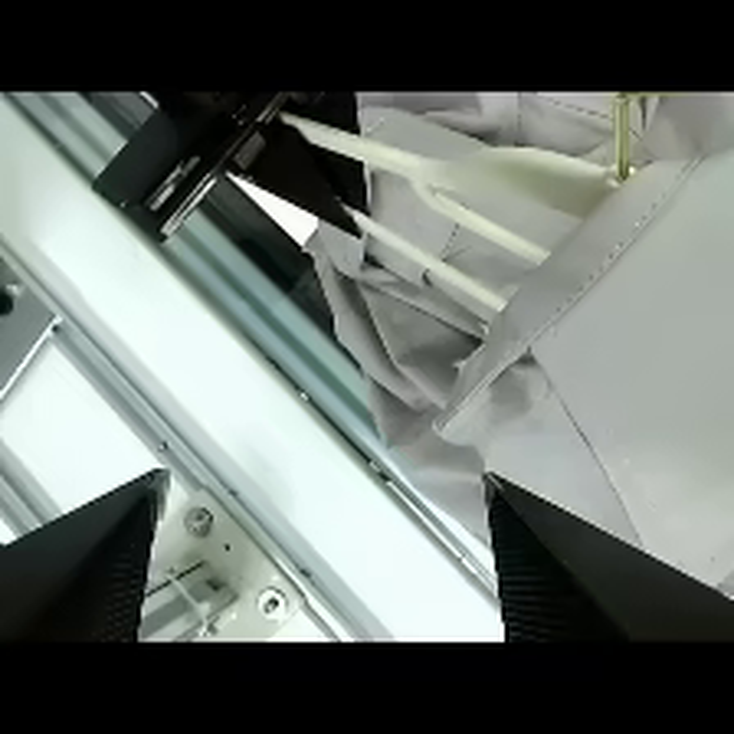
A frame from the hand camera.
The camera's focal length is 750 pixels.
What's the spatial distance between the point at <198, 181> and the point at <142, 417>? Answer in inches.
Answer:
roughly 12.1 inches
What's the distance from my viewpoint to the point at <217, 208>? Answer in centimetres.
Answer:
roughly 51.8 centimetres
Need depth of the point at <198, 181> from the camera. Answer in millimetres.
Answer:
roughly 256 millimetres
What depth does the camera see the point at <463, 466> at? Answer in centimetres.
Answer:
roughly 43.9 centimetres
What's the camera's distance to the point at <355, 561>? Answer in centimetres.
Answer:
roughly 49.8 centimetres
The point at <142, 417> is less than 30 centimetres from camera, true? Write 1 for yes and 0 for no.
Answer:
0
